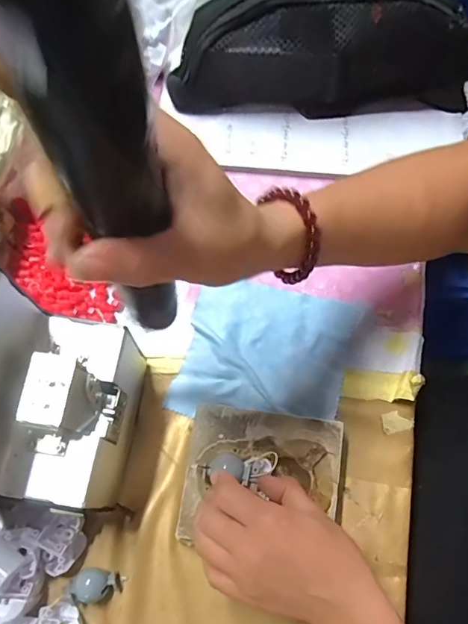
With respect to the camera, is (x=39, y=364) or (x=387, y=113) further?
(x=387, y=113)

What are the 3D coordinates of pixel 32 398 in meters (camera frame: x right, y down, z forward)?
(-0.122, 0.054, 0.269)

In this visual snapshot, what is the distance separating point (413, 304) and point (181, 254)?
10.60 inches

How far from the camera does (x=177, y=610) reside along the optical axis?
298 mm

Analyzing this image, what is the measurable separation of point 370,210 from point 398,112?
241mm

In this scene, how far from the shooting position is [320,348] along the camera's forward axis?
1.250ft

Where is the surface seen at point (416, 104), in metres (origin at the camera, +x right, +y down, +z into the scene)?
(0.178, -0.191, 0.480)

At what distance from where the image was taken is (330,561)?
234 millimetres

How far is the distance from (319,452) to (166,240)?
0.679 ft

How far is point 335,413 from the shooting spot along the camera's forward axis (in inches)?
14.11

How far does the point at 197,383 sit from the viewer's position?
1.210 feet

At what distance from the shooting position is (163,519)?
12.77 inches

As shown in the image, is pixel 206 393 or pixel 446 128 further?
pixel 446 128

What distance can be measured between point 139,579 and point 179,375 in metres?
0.164

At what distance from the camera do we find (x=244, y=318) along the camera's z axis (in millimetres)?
400

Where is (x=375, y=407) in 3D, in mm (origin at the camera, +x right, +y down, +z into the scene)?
(118, 82, 360)

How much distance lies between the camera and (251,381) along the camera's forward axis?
14.47 inches

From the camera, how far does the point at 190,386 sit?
1.203ft

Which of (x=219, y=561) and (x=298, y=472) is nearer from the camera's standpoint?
(x=219, y=561)

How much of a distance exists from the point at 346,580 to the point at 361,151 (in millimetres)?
382

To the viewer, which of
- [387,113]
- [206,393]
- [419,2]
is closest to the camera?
[206,393]

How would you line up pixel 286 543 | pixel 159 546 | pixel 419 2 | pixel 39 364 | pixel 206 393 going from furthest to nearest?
1. pixel 419 2
2. pixel 206 393
3. pixel 159 546
4. pixel 39 364
5. pixel 286 543

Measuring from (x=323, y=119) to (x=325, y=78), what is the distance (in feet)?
0.123
